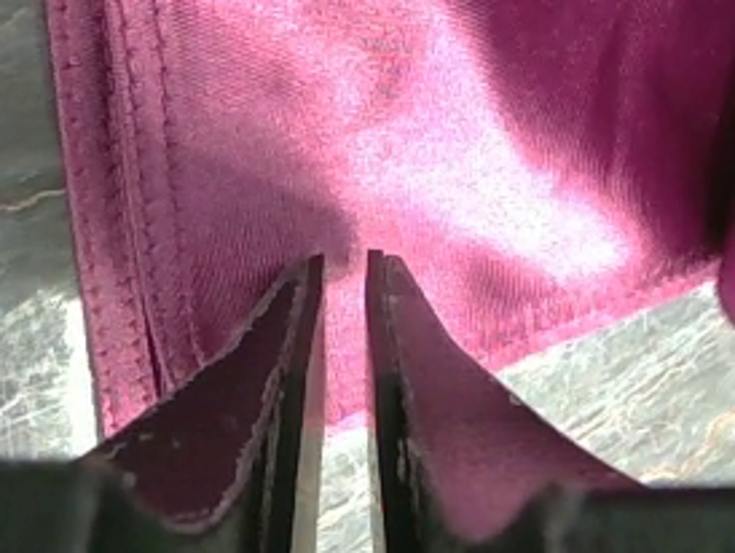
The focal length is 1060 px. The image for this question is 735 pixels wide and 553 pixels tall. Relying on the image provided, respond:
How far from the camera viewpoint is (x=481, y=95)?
14.7 cm

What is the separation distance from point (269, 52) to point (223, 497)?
0.215 ft

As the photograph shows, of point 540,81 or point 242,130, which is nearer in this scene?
point 242,130

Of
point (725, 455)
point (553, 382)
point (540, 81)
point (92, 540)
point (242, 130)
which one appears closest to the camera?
point (92, 540)

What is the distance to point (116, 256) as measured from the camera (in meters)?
0.131

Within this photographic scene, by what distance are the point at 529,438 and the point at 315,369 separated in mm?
50

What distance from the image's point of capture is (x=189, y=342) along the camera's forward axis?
0.145 meters

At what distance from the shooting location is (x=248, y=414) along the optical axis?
0.308 ft

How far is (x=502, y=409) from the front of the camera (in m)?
0.096

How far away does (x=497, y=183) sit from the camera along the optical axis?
0.527ft

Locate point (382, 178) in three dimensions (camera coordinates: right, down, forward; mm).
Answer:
(2, -14, 148)

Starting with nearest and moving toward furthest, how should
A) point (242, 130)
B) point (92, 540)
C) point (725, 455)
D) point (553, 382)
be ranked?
point (92, 540), point (242, 130), point (553, 382), point (725, 455)

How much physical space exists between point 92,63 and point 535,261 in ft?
0.294

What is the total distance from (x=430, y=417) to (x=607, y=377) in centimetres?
13.7

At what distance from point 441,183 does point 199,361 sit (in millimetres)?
43

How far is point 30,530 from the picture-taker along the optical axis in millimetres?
39

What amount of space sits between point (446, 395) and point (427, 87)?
56mm

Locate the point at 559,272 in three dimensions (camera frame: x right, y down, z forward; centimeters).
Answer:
(3.3, -0.1, 18.3)

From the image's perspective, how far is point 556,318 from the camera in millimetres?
191

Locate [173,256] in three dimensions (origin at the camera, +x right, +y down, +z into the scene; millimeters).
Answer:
(-25, -3, 134)

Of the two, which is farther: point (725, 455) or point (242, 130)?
point (725, 455)

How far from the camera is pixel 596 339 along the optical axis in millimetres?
212
